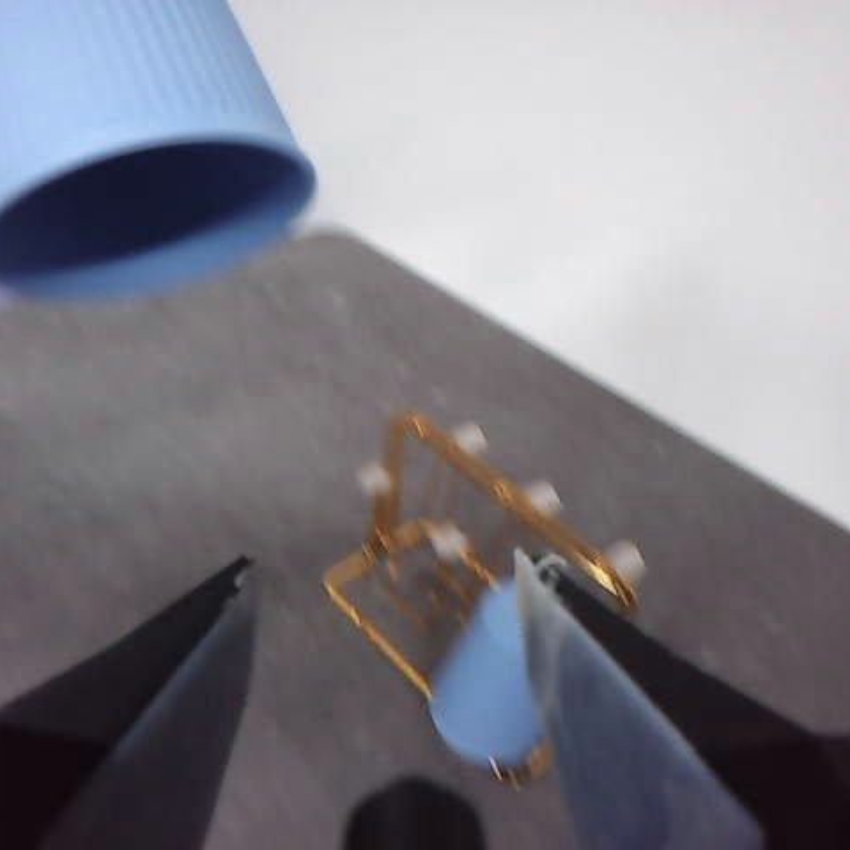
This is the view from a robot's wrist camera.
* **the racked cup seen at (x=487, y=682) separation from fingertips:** 15.7 in
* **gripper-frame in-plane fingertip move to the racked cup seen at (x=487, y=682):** right by 2.1 in, then down by 10.4 in
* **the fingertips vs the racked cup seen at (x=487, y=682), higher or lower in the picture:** higher
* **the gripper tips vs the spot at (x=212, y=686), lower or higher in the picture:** higher
